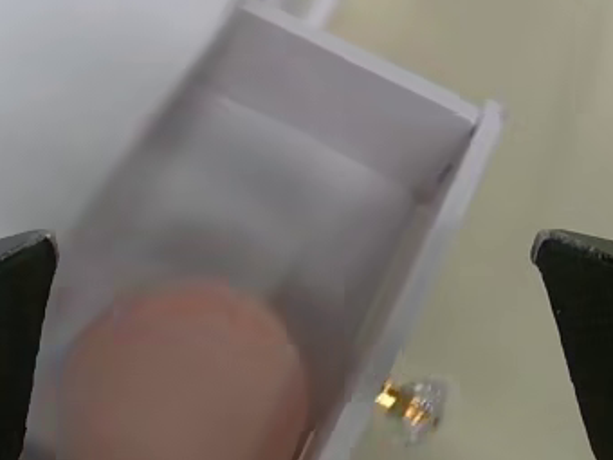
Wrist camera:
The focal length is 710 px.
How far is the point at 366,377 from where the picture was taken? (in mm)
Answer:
It's about 149 millimeters away.
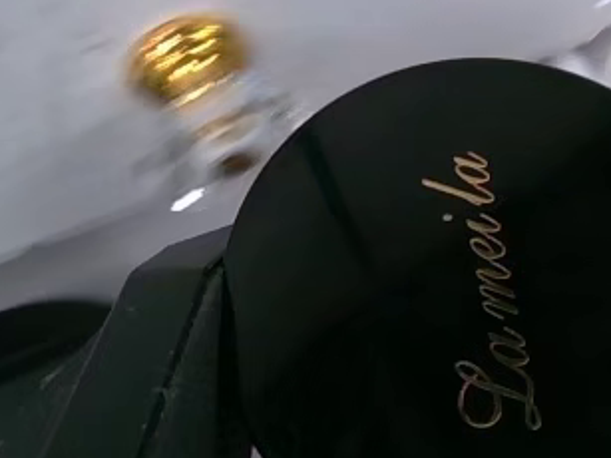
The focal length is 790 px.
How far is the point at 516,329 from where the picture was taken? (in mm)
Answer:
It's about 73 millimeters away.
